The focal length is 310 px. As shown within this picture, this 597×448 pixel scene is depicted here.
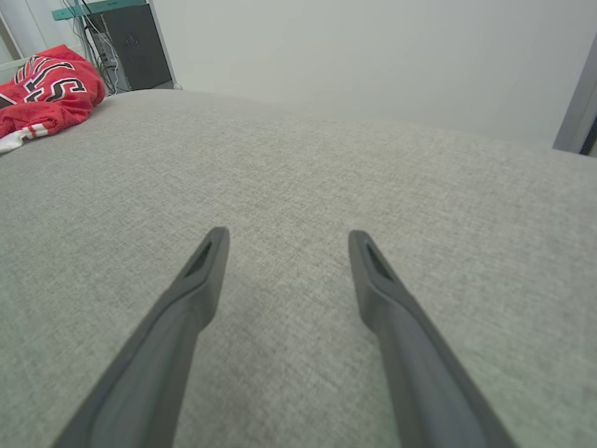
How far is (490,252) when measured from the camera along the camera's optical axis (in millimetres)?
118

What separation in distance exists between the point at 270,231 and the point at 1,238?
0.149m

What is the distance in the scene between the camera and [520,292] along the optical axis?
10.2 cm

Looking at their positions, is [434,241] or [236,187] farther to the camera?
[236,187]

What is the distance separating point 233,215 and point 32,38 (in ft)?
11.262

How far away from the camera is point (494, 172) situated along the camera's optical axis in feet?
0.551

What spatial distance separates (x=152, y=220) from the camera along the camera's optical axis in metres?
0.153

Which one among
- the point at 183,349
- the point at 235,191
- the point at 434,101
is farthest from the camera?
the point at 434,101

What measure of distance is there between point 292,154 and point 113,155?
141mm

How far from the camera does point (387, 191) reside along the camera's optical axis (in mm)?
157

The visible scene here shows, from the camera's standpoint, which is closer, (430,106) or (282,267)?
(282,267)

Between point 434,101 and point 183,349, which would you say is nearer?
point 183,349

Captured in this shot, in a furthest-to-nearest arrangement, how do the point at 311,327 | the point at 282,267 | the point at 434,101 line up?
1. the point at 434,101
2. the point at 282,267
3. the point at 311,327

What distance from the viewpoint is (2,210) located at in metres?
0.180

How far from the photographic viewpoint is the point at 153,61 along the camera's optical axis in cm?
188.4

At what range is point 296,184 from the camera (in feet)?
0.555

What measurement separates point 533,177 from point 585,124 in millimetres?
358

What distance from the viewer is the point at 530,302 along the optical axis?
3.91 inches

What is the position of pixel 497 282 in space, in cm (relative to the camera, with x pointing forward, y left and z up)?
(10.6, -7.0, -2.0)

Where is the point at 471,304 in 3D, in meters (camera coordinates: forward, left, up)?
(0.100, -0.057, -0.027)

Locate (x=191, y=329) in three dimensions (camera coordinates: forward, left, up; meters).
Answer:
(0.074, 0.026, -0.026)

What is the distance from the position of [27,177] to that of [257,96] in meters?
0.614

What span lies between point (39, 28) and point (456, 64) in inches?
130.99
